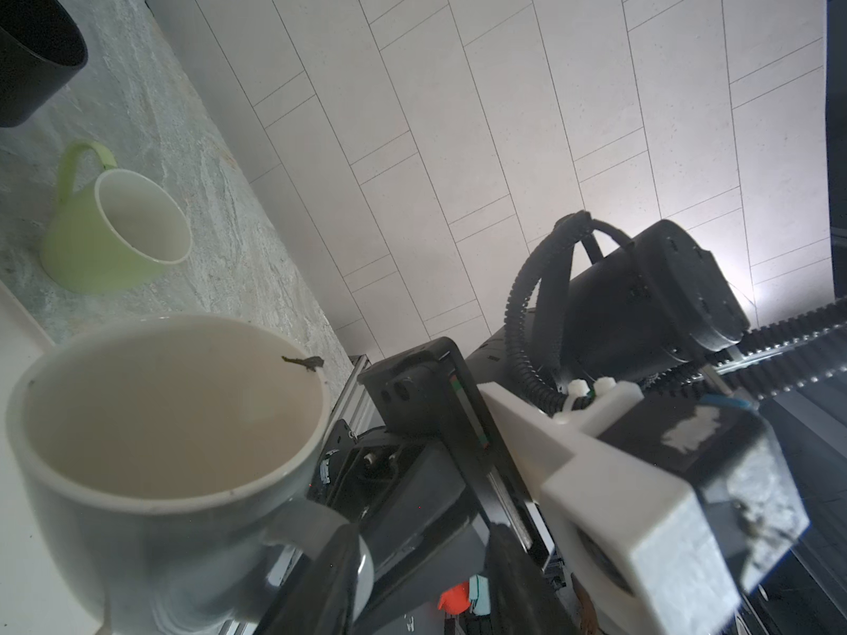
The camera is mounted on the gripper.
The lateral correction needed for the black cup is to the left.
To line up with the light green mug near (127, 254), the gripper must shift left.
Ignoring sideways offset, the light green mug is ahead of the fingertips along the gripper's pointing direction by 23.5 cm.
As shown by the wrist cam, the gripper reaches the light green mug in aim by moving up.
The axial distance from the jaws to the black cup is 27.8 cm.
